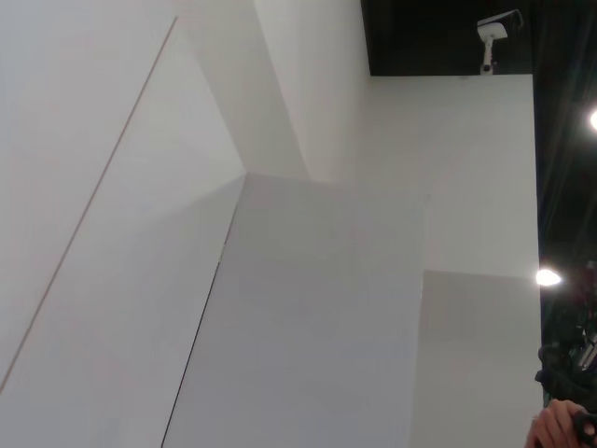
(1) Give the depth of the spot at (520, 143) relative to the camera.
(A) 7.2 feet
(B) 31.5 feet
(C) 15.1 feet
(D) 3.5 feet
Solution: A
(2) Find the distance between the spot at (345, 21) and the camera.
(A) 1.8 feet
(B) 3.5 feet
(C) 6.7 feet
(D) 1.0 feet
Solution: C
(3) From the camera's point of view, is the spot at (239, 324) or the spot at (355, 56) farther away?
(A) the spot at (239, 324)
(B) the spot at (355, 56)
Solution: B
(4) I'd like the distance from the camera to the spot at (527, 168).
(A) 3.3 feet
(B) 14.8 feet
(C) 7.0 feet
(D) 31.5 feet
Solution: C
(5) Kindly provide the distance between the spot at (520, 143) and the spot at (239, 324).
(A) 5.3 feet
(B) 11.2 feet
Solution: A
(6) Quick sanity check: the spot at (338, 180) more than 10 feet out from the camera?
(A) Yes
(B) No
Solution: B
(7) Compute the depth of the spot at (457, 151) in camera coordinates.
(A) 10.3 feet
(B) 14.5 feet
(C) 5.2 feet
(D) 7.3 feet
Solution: D
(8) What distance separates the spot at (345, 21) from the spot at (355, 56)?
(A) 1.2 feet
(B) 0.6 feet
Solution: B
